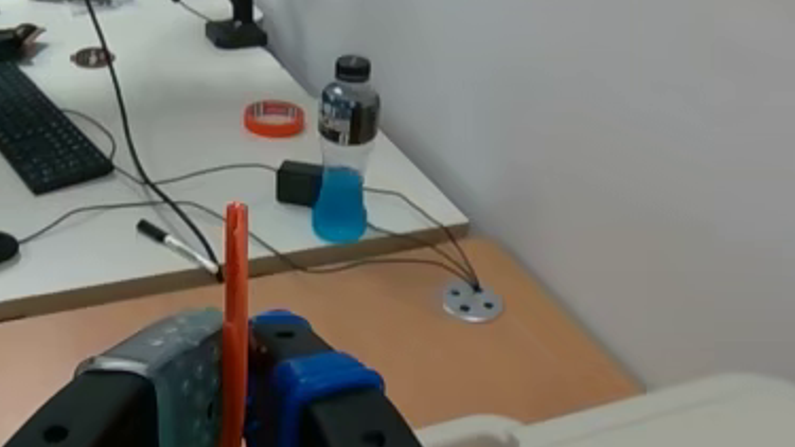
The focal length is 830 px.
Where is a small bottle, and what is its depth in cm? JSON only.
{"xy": [352, 106], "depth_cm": 91.0}
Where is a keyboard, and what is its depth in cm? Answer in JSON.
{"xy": [32, 132], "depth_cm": 115.2}
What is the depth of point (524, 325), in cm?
92.7
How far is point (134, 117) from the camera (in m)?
1.239
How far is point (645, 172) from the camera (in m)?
0.804
